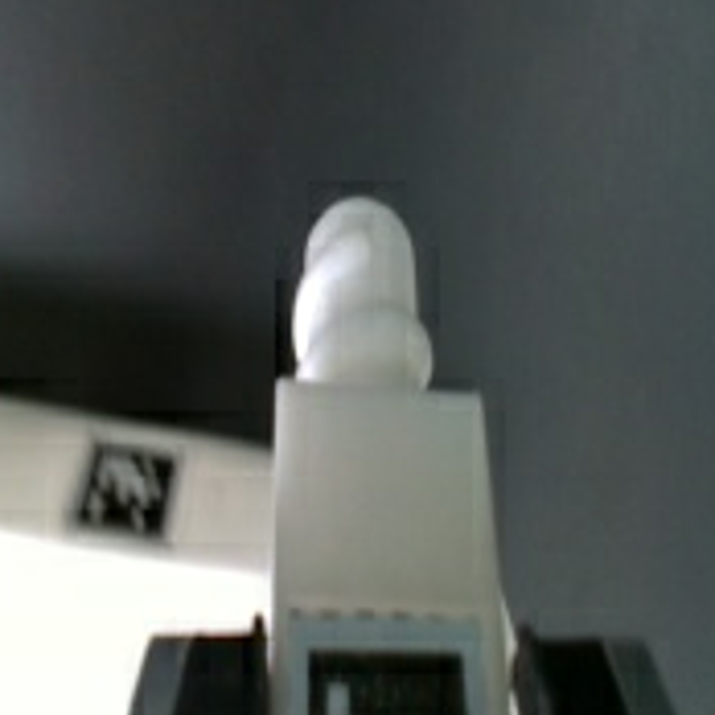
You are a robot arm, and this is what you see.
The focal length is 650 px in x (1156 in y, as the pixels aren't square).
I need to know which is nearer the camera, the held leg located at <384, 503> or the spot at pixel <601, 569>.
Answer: Looks like the held leg located at <384, 503>.
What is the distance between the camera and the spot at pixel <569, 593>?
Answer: 8.1 inches, roughly.
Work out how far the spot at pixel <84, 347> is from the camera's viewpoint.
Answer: Approximately 6.7 inches.
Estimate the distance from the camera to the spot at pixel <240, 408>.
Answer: Roughly 7.1 inches.
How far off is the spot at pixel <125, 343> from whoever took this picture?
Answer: Approximately 6.7 inches.
